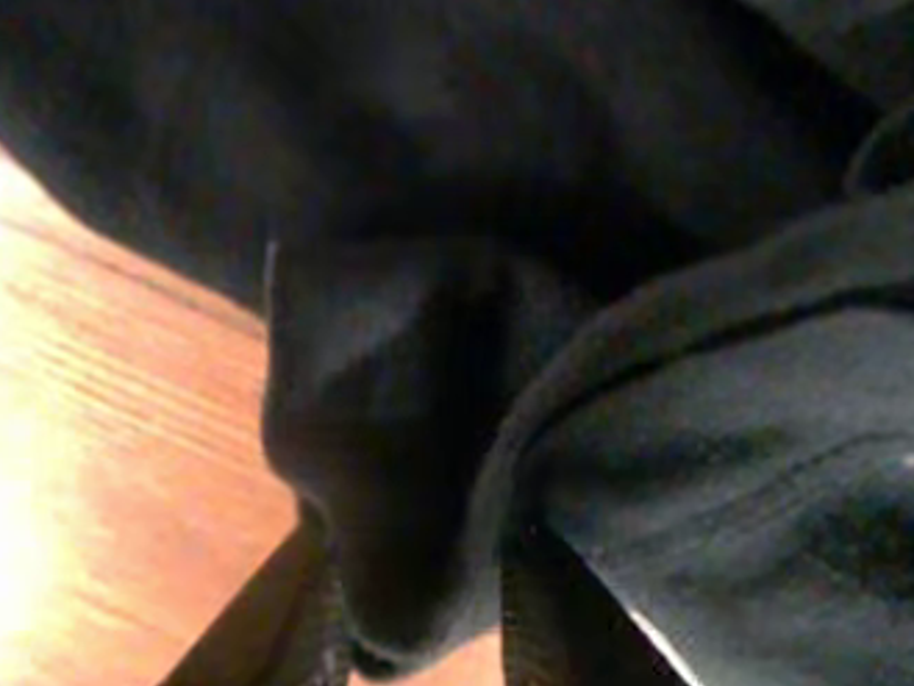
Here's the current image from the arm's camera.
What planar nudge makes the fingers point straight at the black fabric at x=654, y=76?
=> right by 0.9 inches; up by 1.9 inches
